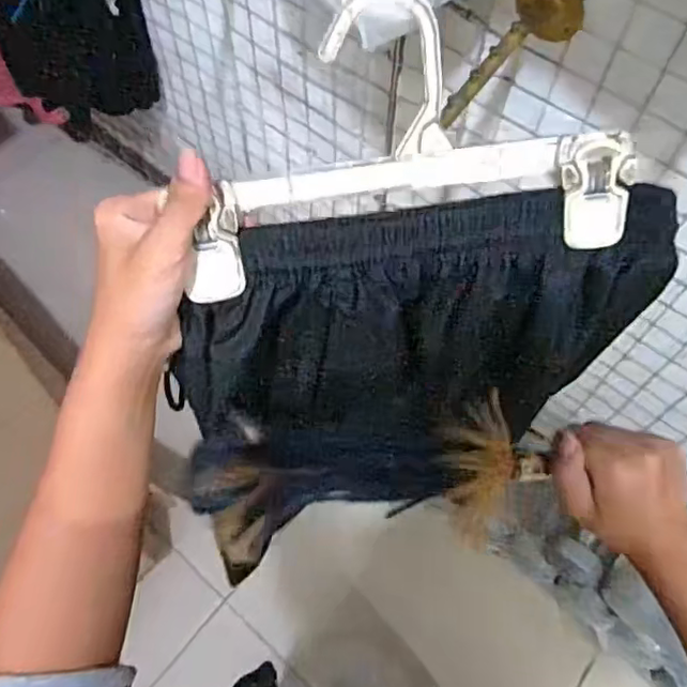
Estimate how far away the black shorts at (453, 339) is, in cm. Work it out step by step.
Edge pixels: (177, 352), (668, 285)
Actual size ~ 29.6 cm
Size in pixels = sqrt((668 - 177)**2 + (352 - 285)**2) = 496 px
Focal length ~ 640 px
Distance = focal length * actual size / size in pixels = 640 * 29.6 / 496 = 38.2 cm
